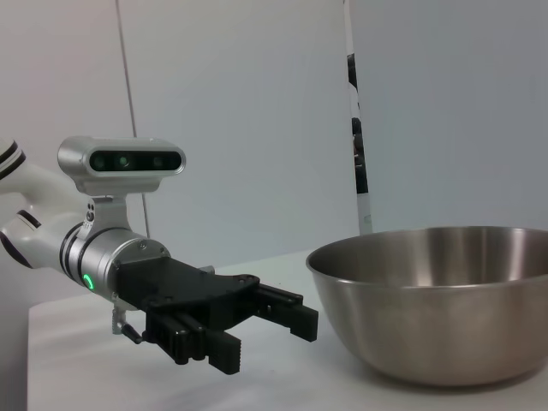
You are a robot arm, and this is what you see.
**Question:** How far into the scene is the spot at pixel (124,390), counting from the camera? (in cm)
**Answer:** About 48.8 cm.

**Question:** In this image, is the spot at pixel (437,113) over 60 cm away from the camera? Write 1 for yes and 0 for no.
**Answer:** 1

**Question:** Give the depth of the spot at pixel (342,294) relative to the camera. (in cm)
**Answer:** About 42.3 cm.

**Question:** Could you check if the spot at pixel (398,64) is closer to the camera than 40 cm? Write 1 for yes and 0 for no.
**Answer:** 0

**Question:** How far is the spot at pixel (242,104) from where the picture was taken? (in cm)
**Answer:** About 91.0 cm.

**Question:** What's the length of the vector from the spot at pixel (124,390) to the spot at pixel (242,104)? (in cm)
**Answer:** About 55.4 cm.

